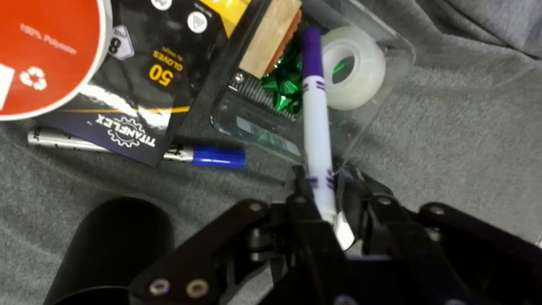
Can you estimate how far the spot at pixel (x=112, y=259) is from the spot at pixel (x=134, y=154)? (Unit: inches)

3.0 in

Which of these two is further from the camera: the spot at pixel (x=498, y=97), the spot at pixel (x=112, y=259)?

The spot at pixel (x=498, y=97) sits farther back.

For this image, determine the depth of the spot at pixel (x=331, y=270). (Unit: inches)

Maybe 3.1 in.

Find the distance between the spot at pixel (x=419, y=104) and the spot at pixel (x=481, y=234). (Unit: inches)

About 8.8 in apart.

